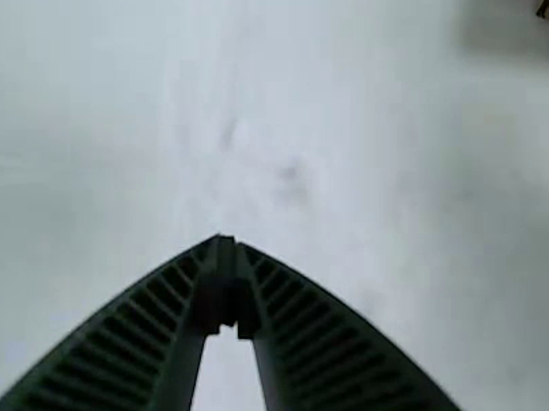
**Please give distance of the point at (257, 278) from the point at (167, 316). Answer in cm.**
approx 2.1cm

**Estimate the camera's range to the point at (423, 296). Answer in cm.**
Approximately 23.4cm.

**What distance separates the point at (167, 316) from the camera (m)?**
Its depth is about 0.108m.

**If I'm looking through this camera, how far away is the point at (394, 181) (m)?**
Its depth is about 0.244m.

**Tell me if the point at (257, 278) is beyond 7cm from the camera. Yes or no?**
Yes.

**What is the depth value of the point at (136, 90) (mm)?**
263mm.

